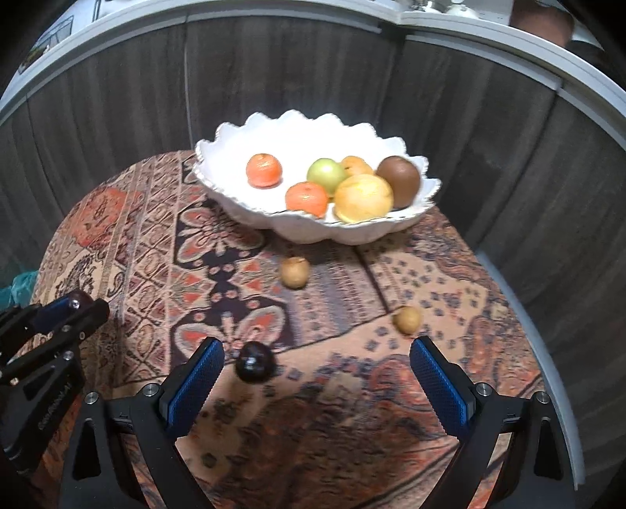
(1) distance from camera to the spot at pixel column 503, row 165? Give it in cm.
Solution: 26.1 centimeters.
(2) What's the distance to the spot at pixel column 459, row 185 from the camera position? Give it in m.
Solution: 0.356 meters.
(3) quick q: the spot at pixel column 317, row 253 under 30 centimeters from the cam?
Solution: Yes.
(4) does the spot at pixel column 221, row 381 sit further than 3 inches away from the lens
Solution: Yes.
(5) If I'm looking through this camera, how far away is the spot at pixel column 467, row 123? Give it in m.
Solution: 0.292 meters.
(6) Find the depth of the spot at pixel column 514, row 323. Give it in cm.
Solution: 20.2 centimeters.
